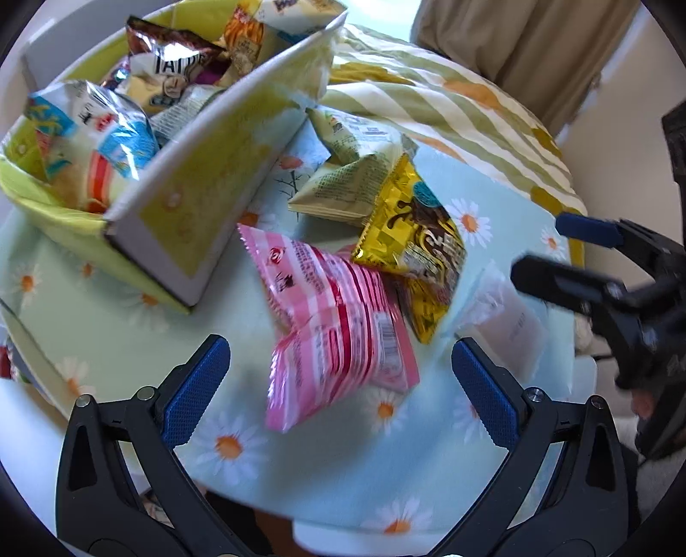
How far back from the lens is the spot at pixel column 485, row 177? -> roughly 29.5cm
nearer the camera? the spot at pixel column 182, row 190 or the spot at pixel column 429, row 284 -> the spot at pixel column 182, row 190
Is the spot at pixel column 379, row 444 in excess of 8.1cm from the lens? (yes/no) -> yes
how far past the spot at pixel column 350, row 162 is the spot at pixel column 525, row 205, depth-wise -> roughly 11.6cm
Estimate how far from the lens the spot at pixel column 207, row 421 is. -> roughly 14.4cm
Not the pixel distance, the real one: how far is the spot at pixel column 350, row 162 from the spot at pixel column 525, row 205? -> roughly 27.1cm
